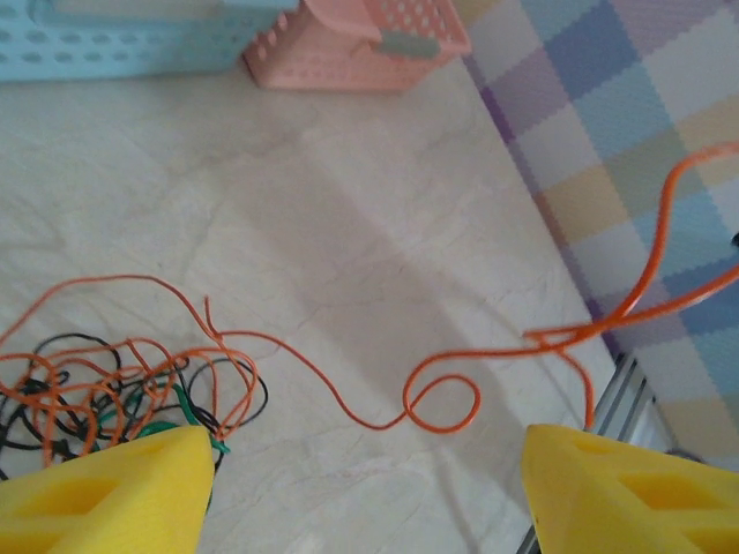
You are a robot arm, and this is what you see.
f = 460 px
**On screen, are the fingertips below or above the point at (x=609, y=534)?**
Above

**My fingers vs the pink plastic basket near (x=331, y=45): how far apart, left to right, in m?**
0.022 left

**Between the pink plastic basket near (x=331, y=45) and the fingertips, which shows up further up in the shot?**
The pink plastic basket near (x=331, y=45)

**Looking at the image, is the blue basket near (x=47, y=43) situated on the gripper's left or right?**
left

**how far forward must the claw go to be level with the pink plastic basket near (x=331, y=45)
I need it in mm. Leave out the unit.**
290

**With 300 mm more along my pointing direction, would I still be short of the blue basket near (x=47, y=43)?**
No

